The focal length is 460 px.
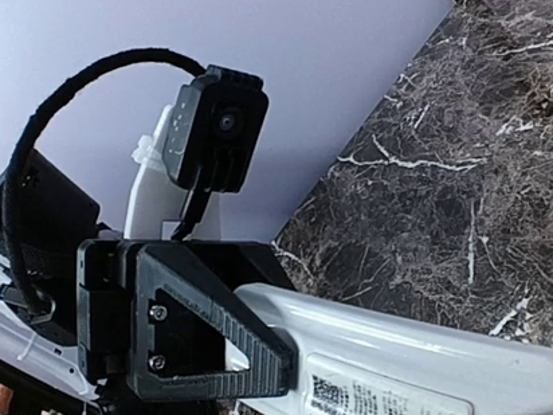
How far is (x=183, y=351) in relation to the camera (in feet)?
0.59

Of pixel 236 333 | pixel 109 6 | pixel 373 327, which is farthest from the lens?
pixel 109 6

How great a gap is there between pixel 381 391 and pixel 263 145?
0.61 metres

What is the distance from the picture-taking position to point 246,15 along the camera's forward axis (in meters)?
0.64

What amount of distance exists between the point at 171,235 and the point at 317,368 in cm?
11.4

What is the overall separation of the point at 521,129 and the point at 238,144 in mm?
317

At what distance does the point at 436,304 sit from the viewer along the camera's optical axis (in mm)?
368

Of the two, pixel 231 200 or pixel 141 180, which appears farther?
pixel 231 200

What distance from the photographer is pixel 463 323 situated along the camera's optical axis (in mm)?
333

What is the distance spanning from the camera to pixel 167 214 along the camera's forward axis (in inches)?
8.44

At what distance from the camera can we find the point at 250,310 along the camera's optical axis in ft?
0.52

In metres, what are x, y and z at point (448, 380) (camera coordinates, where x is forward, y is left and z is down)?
(0.100, -0.041, 0.042)

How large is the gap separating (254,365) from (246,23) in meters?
0.59

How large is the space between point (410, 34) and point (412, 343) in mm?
702

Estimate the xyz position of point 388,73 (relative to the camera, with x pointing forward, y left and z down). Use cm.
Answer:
(71.5, -18.1, -22.0)

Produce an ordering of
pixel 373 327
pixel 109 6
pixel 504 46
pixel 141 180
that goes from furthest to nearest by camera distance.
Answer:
pixel 109 6 → pixel 504 46 → pixel 141 180 → pixel 373 327

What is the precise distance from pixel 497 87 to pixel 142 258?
0.43 m

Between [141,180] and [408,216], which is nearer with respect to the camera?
[141,180]

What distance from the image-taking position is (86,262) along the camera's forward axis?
18.6 centimetres

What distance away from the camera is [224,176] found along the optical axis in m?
0.20

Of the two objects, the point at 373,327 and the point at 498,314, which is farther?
the point at 498,314

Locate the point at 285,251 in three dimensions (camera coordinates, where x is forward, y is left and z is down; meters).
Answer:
(0.650, -0.012, 0.063)

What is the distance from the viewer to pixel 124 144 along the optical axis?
0.64 meters
